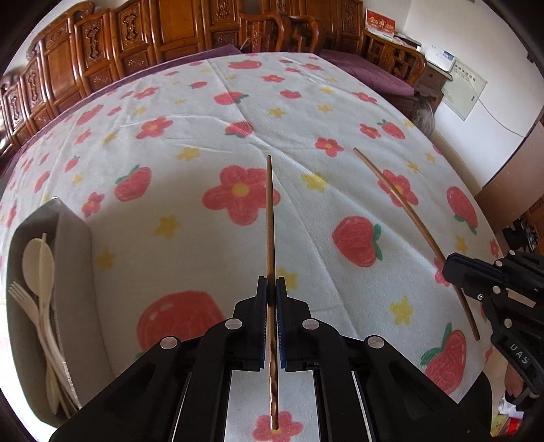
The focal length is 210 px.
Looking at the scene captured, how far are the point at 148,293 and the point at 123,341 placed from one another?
0.162 feet

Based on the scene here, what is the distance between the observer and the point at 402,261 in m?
0.17

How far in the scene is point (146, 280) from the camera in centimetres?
14.6

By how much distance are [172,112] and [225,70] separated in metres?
0.20

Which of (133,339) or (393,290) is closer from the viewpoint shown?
(133,339)

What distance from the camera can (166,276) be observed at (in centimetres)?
15.0

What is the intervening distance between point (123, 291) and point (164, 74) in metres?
0.50

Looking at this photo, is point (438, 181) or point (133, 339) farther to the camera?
point (438, 181)

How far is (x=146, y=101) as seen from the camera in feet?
0.91

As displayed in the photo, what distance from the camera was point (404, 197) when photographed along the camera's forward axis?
206 millimetres

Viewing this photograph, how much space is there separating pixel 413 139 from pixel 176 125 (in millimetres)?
377

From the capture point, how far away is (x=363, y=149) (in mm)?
237

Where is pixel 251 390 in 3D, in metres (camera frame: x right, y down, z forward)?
(-0.015, 0.112, 0.116)

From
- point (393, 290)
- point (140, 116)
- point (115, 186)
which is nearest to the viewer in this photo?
point (393, 290)

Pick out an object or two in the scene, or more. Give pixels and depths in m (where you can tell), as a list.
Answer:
- flowered tablecloth (203, 143): 0.221 m
- grey utensil holder (73, 272)
- pale spoon (35, 258)

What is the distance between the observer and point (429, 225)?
19.2 centimetres

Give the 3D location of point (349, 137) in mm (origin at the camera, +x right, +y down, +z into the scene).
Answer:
(104, -125, 246)

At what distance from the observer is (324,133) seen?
24.4 cm
